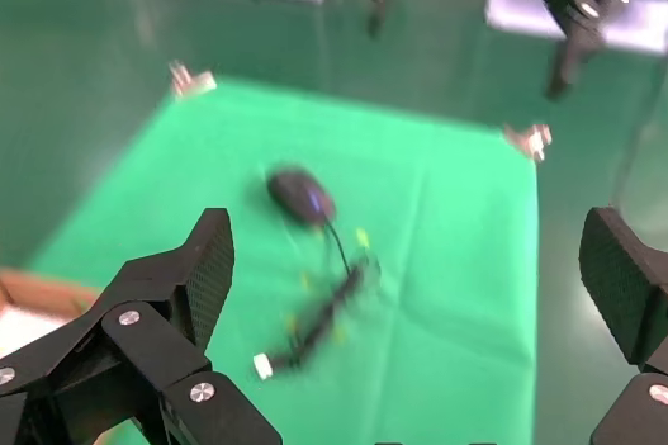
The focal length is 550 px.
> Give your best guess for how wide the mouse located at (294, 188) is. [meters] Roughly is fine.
0.05 meters.
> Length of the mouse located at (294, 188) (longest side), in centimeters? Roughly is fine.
9 centimeters.
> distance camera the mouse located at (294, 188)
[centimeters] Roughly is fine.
66 centimeters.
